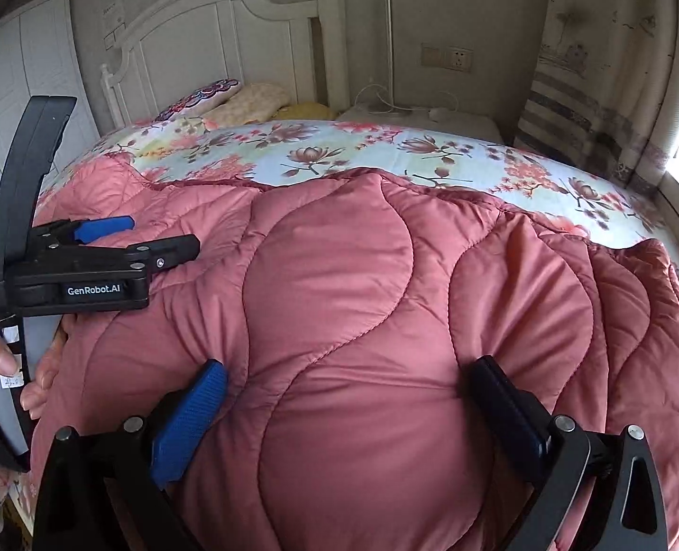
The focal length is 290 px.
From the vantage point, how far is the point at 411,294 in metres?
0.118

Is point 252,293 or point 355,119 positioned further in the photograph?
point 355,119

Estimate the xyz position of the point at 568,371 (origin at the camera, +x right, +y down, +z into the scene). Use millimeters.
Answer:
(90, 37, 85)

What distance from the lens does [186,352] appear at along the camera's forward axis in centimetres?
11.1

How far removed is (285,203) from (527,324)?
0.141 meters

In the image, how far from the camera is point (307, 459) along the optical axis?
0.262 ft

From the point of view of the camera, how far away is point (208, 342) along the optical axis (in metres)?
0.114

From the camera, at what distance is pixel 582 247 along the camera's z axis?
0.419 ft

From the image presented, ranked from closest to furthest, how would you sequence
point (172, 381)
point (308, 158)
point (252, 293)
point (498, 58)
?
point (172, 381) < point (252, 293) < point (308, 158) < point (498, 58)

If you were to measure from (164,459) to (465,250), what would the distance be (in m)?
0.146

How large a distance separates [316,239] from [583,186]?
0.353 metres

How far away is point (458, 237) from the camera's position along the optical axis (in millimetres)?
134

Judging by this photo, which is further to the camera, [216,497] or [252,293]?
[252,293]

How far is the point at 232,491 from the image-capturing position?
0.073m

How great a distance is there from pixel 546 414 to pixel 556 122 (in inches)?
30.41

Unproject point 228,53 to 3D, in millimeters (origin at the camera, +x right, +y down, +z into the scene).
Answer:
(-469, -924, 891)

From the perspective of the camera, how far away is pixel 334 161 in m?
0.305

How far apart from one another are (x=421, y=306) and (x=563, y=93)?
2.511 feet

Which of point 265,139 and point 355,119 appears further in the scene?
point 355,119

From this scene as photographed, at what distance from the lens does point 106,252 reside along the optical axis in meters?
0.118

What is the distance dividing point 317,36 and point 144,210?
978 mm

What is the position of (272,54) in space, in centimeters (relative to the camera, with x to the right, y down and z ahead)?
(-26.4, -85.3, 86.8)

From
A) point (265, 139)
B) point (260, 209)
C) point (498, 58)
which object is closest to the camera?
point (260, 209)
